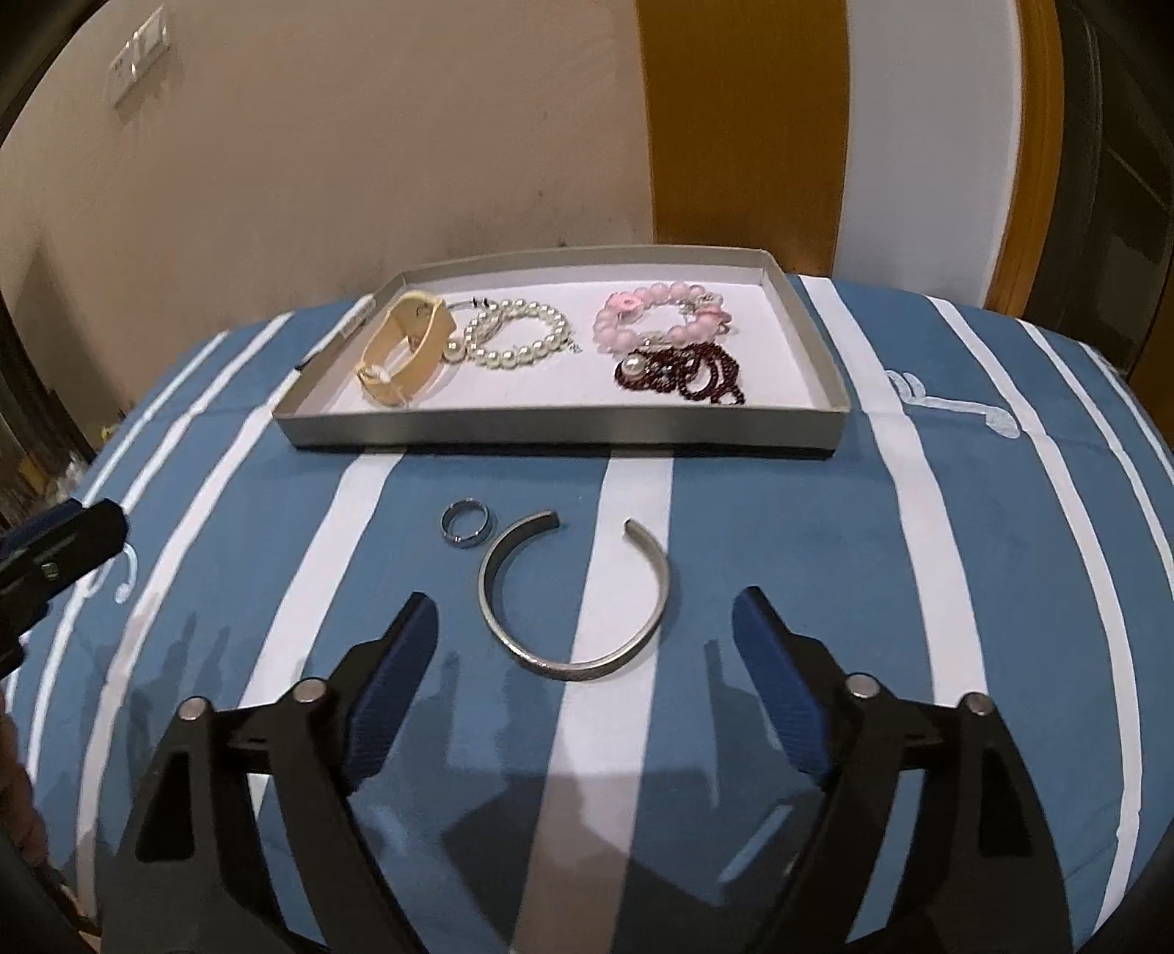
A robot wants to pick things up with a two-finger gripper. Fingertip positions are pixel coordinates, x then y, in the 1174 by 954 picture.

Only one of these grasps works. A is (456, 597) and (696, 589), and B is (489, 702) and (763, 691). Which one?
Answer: A

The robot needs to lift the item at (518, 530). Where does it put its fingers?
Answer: [[456, 622], [693, 556]]

